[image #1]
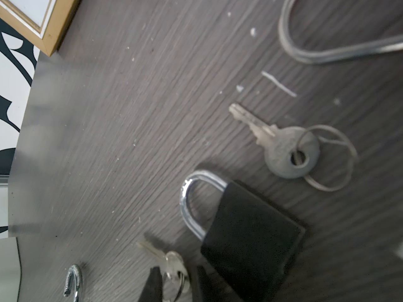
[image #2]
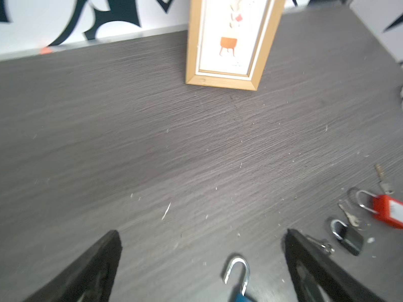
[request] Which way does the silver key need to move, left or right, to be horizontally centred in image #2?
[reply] left
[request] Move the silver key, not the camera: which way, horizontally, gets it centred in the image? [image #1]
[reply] left
